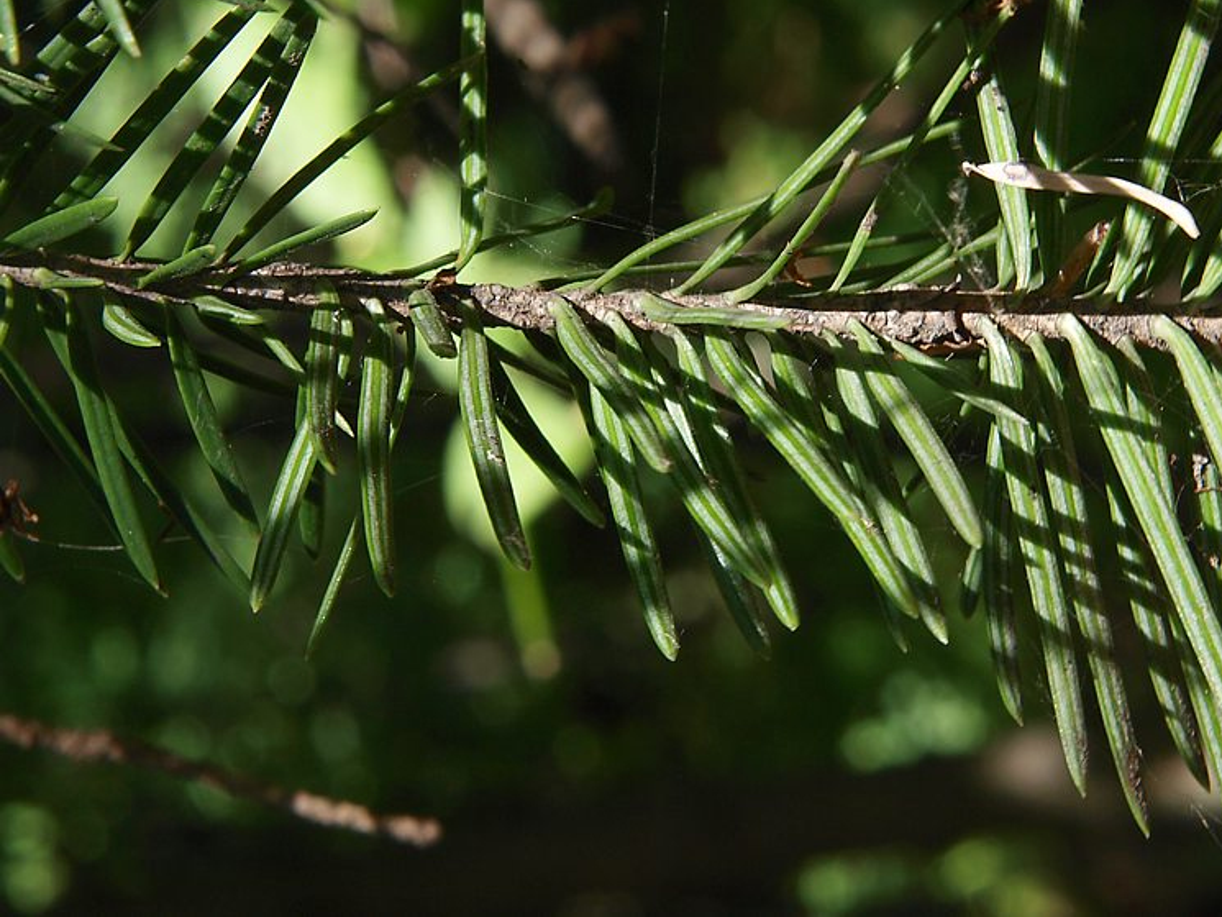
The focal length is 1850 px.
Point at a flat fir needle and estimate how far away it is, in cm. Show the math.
Position in the image: (1085, 186)
Edge pixels: (966, 163), (1198, 222)
Size in the image = √((1198 − 966)² + (222 − 163)²) = 239 px
Actual size ≈ 1.3 cm
Depth = focal length × actual size ÷ size in the image = 1850 × 1.3 ÷ 239 = 10.1 cm
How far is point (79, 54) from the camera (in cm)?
9.9
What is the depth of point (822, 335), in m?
0.104
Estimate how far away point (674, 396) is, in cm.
10.2
